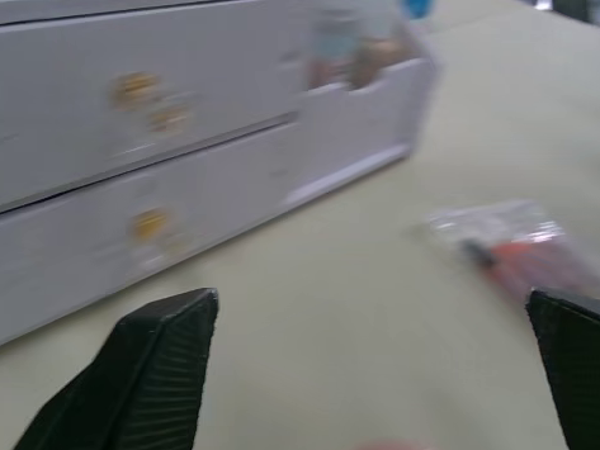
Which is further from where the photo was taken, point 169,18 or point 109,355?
point 169,18

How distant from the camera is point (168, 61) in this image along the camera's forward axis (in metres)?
0.165

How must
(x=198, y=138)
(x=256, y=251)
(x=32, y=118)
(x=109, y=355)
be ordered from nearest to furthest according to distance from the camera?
(x=109, y=355) → (x=32, y=118) → (x=198, y=138) → (x=256, y=251)

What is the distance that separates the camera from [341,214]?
0.276 meters

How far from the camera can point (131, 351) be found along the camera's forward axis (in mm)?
69

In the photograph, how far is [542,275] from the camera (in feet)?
0.822

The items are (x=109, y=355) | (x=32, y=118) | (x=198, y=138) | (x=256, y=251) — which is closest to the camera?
(x=109, y=355)

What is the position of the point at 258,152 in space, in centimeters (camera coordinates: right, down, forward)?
(-1.8, -3.1, 22.0)

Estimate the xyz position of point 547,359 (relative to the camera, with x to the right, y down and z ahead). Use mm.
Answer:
(47, 25, 91)

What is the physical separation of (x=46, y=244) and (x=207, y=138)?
6.7 centimetres

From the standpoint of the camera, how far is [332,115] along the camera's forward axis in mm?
255

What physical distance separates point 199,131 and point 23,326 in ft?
0.303

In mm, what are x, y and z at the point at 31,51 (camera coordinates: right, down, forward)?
(-70, -45, 136)

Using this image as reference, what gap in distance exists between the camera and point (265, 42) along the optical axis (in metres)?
0.190

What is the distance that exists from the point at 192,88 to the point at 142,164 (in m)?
0.031

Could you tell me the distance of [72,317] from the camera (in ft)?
0.656

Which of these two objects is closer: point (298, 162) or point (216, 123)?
point (216, 123)

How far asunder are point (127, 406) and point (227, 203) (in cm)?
16.4

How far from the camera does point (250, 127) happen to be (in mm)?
208

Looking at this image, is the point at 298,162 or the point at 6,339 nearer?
the point at 6,339

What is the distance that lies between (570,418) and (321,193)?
206mm

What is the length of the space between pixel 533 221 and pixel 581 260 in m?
0.037

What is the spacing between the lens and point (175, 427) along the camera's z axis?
7.4 centimetres
